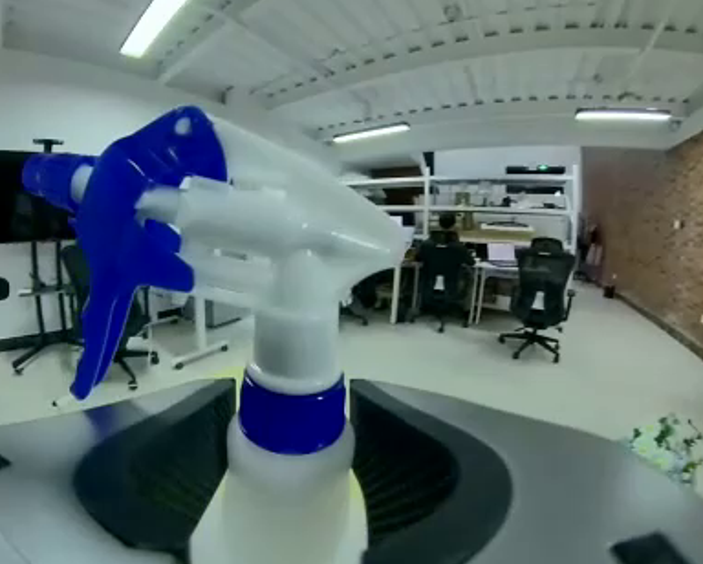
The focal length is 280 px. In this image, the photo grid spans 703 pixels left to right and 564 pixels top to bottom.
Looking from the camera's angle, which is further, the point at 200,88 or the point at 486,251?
the point at 486,251

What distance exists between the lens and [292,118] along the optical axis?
368.0 centimetres

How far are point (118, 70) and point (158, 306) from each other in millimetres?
2490

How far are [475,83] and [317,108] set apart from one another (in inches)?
81.53

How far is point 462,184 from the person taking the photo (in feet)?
12.022

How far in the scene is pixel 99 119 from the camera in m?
1.601

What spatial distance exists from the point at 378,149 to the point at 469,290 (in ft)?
8.905

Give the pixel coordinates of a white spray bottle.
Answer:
(277, 513)

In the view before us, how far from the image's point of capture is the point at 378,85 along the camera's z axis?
9.190 feet

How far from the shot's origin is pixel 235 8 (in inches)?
51.59

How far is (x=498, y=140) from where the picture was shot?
350.1 centimetres

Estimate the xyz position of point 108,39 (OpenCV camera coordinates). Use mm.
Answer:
(-2000, -2070, 1245)

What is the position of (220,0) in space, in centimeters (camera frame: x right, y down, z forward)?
(-86.7, -206.5, 127.0)

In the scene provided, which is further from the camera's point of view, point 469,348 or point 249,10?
point 469,348

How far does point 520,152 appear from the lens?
4246 millimetres

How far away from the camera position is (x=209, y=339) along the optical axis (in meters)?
2.376

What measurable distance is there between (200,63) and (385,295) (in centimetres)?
349.2

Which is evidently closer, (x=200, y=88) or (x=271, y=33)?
(x=271, y=33)
